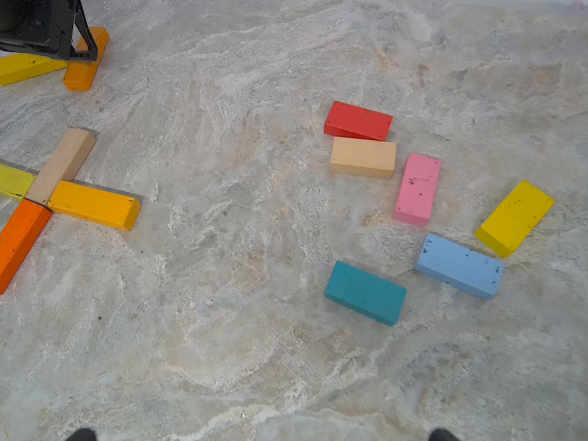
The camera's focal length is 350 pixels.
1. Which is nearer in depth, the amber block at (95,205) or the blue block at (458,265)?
blue block
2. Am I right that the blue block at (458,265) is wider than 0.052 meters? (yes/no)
No.
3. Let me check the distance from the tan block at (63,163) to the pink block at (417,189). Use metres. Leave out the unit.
0.36
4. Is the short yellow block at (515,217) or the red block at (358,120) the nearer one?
short yellow block
